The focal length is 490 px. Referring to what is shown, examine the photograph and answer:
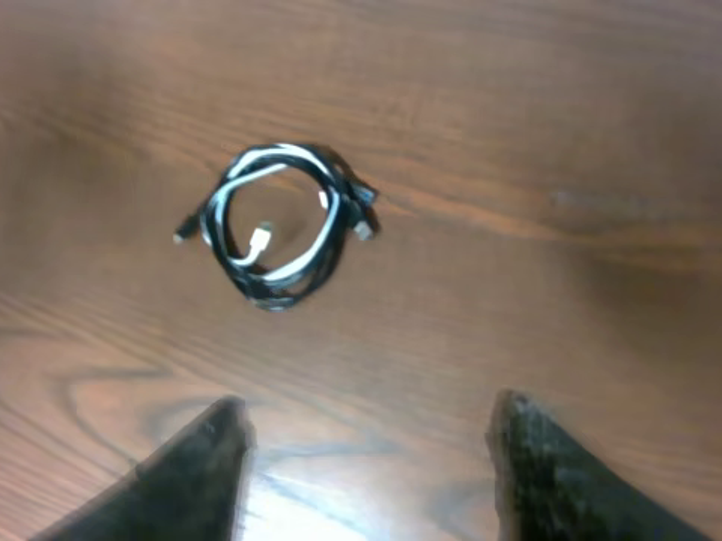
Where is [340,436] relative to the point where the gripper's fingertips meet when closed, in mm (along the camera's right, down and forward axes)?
(-15, 92, 277)

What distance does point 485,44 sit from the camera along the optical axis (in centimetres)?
44.2

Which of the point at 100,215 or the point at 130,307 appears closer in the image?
the point at 130,307

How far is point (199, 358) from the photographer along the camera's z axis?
1.337 ft

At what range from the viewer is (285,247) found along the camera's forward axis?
16.59 inches

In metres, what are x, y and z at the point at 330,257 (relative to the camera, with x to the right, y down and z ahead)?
(-0.025, -0.011, 0.404)

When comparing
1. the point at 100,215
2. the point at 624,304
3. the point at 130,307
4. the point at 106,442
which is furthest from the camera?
the point at 100,215

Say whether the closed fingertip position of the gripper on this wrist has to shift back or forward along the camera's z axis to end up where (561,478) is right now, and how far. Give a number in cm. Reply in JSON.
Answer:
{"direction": "back", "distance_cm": 3.1}

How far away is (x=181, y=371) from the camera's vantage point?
40.7cm

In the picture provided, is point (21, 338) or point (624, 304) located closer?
point (624, 304)

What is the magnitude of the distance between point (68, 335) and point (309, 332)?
8.74 inches

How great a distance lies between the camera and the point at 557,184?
397 mm

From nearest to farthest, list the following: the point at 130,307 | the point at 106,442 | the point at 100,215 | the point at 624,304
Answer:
1. the point at 624,304
2. the point at 106,442
3. the point at 130,307
4. the point at 100,215

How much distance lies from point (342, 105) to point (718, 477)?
0.408m

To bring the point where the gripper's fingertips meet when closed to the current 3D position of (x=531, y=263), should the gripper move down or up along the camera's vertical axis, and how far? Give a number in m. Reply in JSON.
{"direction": "up", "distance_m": 0.040}

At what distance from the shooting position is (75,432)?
1.340 ft

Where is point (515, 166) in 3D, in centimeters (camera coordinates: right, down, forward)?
(12.9, -8.7, 40.6)

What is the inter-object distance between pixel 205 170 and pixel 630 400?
0.401m

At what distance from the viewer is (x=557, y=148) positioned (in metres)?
0.405

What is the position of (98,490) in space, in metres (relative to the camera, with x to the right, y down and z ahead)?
(-0.212, 0.178, 0.392)

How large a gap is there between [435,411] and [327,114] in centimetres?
27.7

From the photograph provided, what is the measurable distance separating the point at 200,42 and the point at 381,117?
0.215 m

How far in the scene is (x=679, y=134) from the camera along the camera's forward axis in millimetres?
391

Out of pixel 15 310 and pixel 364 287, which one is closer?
pixel 364 287

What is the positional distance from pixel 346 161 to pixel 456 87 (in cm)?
11.9

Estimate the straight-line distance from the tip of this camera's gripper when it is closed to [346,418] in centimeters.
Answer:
29.1

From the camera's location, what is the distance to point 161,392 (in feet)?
1.329
